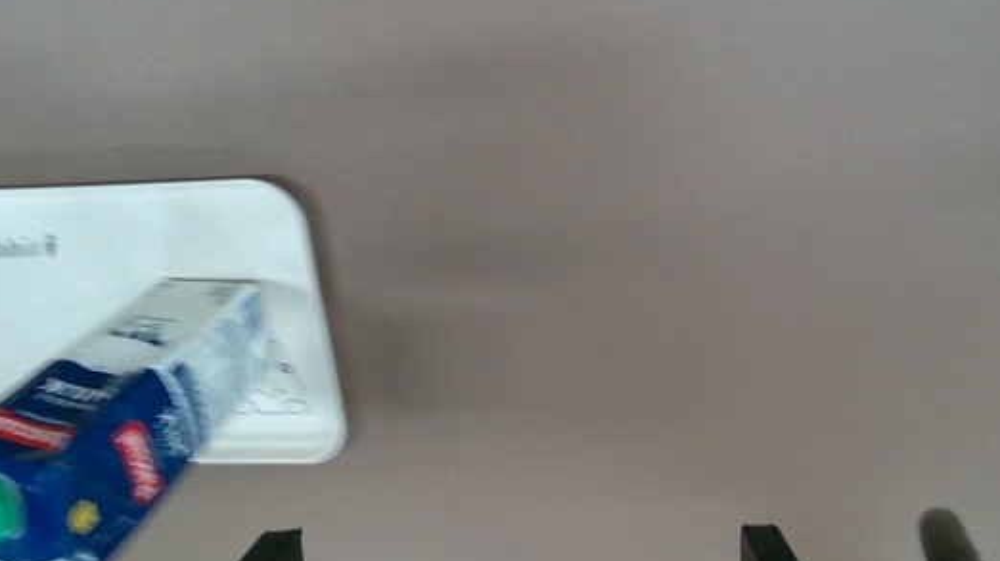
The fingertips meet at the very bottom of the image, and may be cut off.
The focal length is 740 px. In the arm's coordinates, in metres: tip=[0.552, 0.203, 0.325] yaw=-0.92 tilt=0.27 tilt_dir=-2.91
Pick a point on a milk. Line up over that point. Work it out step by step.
Milk: at (108, 441)
Spot straight below the gripper: (607, 177)
Error right in the image: about -0.239 m
Error up in the image: about -0.096 m
Image right, in the arm's axes = (cos(yaw), sin(yaw)) = (cos(-0.92), sin(-0.92)) = (0.606, -0.796)
Image up, in the arm's axes = (-sin(yaw), cos(yaw)) = (0.796, 0.606)
Move = error right * image right + error up * image up = -0.239 * (0.606, -0.796) + (-0.096) * (0.796, 0.606) = (-0.221, 0.132) m
Target = tip + move = (0.552, 0.203) + (-0.221, 0.132) = (0.331, 0.335) m
Length of the move = sqrt((-0.221)^2 + 0.132^2) = 0.257 m
Lined up already (within 0.02 m)? 0.257 >= 0.02, so no
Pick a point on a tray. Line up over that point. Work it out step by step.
Tray: at (186, 236)
Spot straight below the gripper: (607, 177)
Error right in the image: about -0.286 m
Error up in the image: about -0.044 m
Image right, in the arm's axes = (cos(yaw), sin(yaw)) = (cos(-0.92), sin(-0.92)) = (0.606, -0.796)
Image up, in the arm's axes = (-sin(yaw), cos(yaw)) = (0.796, 0.606)
Move = error right * image right + error up * image up = -0.286 * (0.606, -0.796) + (-0.044) * (0.796, 0.606) = (-0.208, 0.201) m
Target = tip + move = (0.552, 0.203) + (-0.208, 0.201) = (0.344, 0.404) m
Length of the move = sqrt((-0.208)^2 + 0.201^2) = 0.289 m
Lined up already (within 0.02 m)? 0.289 >= 0.02, so no
